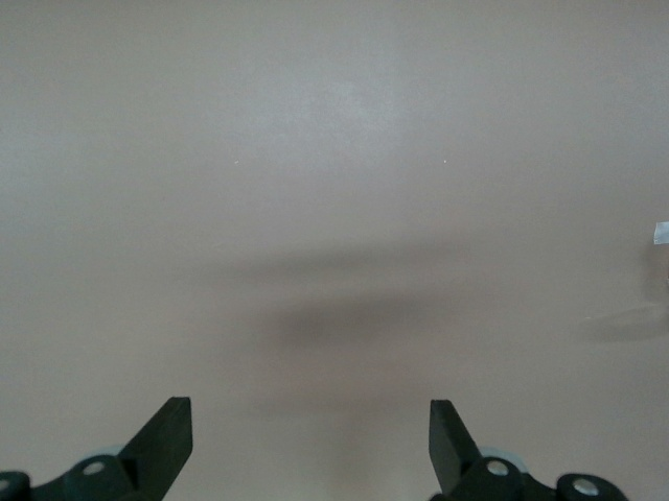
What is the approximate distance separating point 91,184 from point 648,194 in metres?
0.754

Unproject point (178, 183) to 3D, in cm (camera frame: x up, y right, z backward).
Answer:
(9.7, -21.5, -54.3)

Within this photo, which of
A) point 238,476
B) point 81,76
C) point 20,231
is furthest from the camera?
point 238,476

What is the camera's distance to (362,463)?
627 millimetres

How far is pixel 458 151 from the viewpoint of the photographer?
0.533m

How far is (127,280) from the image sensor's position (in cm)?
57.0

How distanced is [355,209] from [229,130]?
0.196m

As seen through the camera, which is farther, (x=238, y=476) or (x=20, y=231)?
(x=238, y=476)

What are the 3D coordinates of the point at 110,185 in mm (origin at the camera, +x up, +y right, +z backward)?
(95, -308, -544)

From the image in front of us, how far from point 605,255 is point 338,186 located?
1.263 feet

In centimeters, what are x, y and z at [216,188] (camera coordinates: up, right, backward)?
(9.0, -16.3, -54.5)

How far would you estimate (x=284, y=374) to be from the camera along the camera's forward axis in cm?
59.8

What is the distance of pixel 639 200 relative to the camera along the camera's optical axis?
0.545 meters

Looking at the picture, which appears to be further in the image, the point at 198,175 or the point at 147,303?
the point at 147,303

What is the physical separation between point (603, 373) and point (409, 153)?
435 millimetres

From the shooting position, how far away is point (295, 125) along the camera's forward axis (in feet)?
1.732

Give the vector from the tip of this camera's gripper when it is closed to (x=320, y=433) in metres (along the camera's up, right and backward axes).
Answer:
(-0.211, -0.016, -0.452)

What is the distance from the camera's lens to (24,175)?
0.542 meters

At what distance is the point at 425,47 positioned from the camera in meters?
0.508

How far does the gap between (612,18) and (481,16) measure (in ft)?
0.532

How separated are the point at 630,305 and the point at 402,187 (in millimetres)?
371

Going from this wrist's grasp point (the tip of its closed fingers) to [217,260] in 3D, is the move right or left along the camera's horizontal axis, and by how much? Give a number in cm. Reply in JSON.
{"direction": "left", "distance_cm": 15.7}

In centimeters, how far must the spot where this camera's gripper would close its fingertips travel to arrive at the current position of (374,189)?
41.3

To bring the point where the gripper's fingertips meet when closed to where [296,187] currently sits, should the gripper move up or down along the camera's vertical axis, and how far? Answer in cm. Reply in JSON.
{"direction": "up", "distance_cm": 15.3}

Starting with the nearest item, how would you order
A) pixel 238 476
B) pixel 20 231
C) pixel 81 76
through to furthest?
pixel 81 76 < pixel 20 231 < pixel 238 476

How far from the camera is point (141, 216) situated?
0.552 meters
